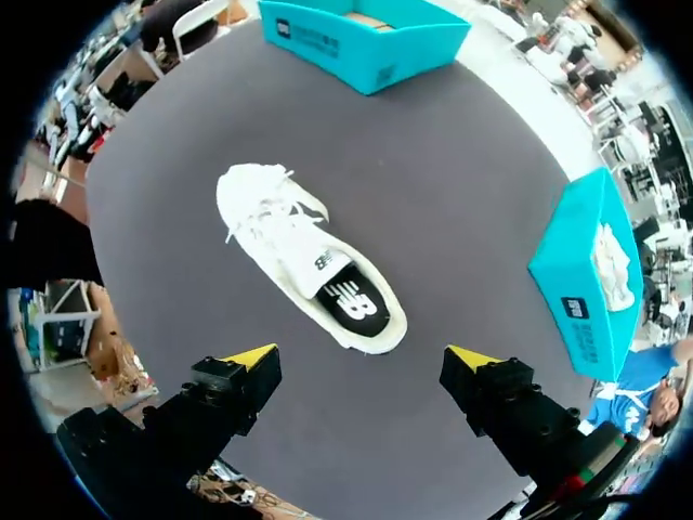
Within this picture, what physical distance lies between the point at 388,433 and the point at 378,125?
48.9cm

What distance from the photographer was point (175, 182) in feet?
0.901

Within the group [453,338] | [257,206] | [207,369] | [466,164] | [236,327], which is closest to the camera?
[207,369]

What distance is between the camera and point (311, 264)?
199 millimetres

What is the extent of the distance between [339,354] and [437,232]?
218mm

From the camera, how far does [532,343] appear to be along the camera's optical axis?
1.050 ft

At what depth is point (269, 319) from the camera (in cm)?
27.9

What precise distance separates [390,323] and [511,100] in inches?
26.25

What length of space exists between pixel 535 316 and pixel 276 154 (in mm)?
519

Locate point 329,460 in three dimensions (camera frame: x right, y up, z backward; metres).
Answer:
(-0.053, -0.315, -0.267)

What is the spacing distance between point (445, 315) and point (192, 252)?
0.386 meters

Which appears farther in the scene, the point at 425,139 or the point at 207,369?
the point at 425,139

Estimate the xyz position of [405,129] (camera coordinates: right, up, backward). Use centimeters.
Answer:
(7.1, 22.5, -32.3)

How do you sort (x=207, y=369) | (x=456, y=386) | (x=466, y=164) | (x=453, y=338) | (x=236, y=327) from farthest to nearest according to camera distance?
(x=466, y=164) → (x=453, y=338) → (x=236, y=327) → (x=456, y=386) → (x=207, y=369)

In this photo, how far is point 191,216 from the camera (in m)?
0.276

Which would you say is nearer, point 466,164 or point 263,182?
point 263,182

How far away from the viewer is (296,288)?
0.207 m

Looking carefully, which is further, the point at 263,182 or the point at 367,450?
the point at 367,450

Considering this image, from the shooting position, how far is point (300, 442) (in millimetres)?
266

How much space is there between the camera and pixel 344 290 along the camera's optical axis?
0.843ft

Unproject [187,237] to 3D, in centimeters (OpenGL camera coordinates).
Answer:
(-26.8, 4.4, -27.3)

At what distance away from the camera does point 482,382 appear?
64 millimetres

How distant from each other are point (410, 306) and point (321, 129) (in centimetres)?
29.8
